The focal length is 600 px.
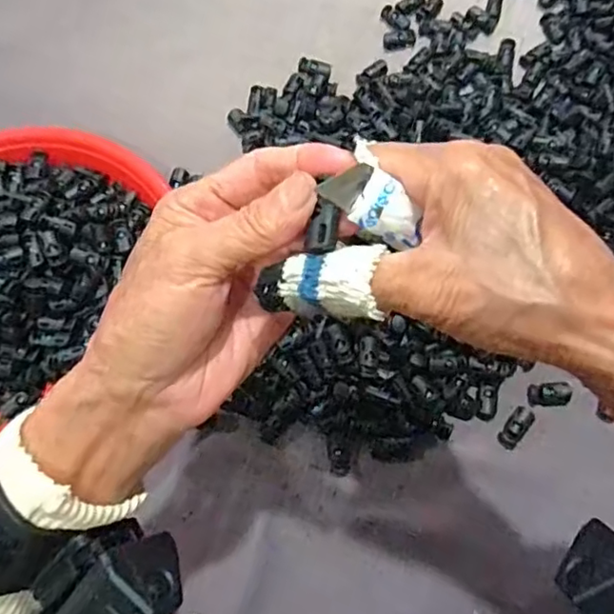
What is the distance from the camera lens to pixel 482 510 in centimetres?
41.3

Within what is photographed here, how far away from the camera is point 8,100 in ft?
1.696

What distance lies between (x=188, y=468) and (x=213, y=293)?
0.246m

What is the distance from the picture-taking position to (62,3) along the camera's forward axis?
533mm

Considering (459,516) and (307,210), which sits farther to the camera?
(459,516)

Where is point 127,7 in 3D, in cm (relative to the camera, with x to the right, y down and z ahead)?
(-16.6, -27.7, 53.8)

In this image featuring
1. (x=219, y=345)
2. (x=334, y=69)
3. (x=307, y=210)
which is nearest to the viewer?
(x=307, y=210)

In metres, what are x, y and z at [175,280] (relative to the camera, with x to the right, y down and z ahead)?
(-0.045, -0.010, 0.206)

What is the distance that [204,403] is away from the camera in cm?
23.5

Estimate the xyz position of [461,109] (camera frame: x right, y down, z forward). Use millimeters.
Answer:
(118, -152, 453)

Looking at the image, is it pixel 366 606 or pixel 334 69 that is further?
pixel 334 69

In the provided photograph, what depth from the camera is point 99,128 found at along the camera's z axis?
0.524 meters

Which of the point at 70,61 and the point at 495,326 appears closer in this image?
the point at 495,326

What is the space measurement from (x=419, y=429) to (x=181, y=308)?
25.8cm

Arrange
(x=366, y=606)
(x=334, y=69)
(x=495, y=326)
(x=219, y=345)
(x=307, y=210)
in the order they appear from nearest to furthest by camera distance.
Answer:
(x=495, y=326) < (x=307, y=210) < (x=219, y=345) < (x=366, y=606) < (x=334, y=69)

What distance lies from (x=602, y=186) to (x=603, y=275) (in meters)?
0.281

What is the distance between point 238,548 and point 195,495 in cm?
4.5

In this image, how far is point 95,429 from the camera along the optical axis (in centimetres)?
23.2

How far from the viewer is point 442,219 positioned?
0.659 feet

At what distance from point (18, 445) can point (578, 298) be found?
0.683ft

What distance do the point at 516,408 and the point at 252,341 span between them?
25.4 centimetres

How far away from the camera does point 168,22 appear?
0.535 meters

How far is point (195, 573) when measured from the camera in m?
0.407
